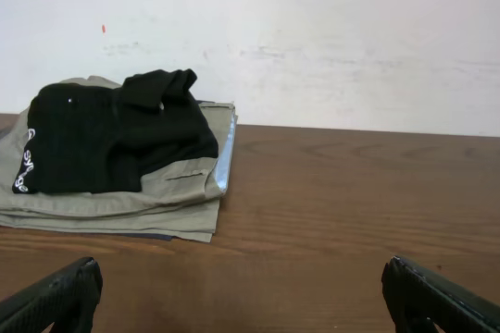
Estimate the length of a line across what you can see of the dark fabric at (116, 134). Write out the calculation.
Real span: about 20.5 cm
Endpoints: (25, 146), (206, 123)
Span in the image = sqrt((206 - 25)^2 + (146 - 123)^2) = 182 px
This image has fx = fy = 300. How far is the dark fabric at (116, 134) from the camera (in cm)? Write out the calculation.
Distance = focal length * real span / span in the image = 300 * 20.5 / 182 = 33.8 cm
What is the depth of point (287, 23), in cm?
51.4
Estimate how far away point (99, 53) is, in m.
0.528
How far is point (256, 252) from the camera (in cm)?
32.4
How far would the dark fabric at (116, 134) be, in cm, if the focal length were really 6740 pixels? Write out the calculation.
Distance = focal length * real span / span in the image = 6740 * 20.5 / 182 = 759.2 cm
